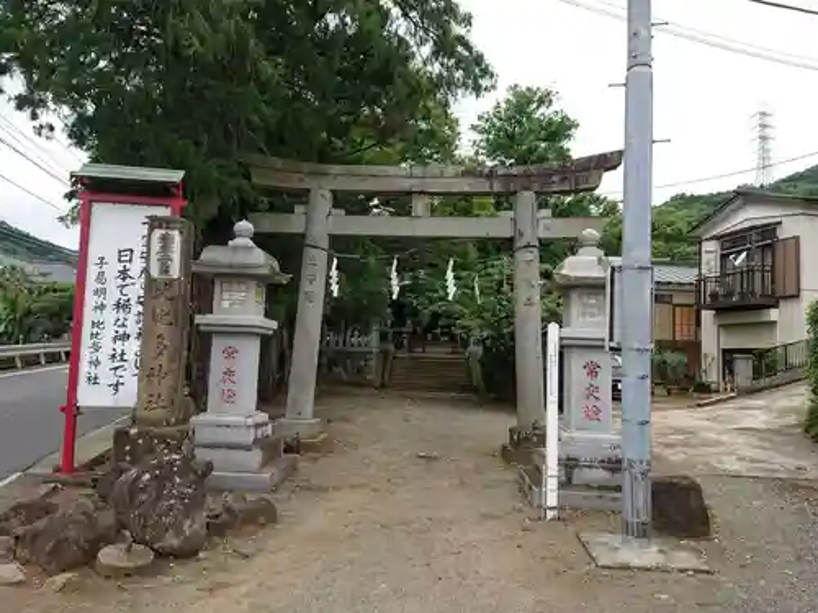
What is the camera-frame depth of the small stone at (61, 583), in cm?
515.2
